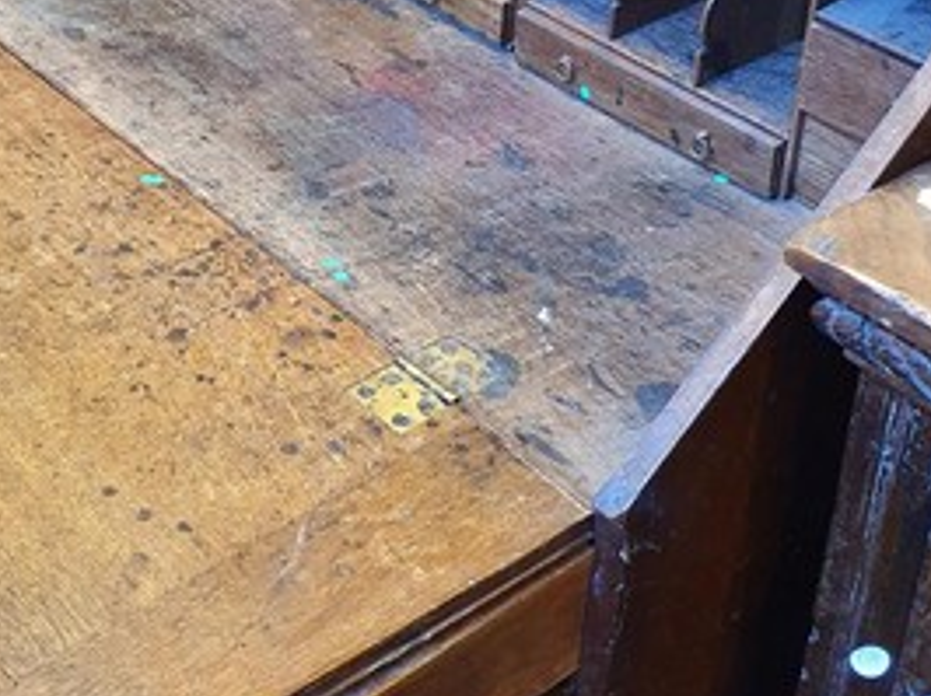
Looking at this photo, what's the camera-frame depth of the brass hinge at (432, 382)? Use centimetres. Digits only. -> 169.8
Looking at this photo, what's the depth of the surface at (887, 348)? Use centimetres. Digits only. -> 156.0
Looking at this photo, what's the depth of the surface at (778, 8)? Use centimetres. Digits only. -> 191.5
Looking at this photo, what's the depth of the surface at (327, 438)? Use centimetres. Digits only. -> 165.5
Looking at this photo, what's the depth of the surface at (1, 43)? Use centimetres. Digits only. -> 206.0
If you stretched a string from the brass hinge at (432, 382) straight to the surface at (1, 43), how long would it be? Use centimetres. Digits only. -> 51.4
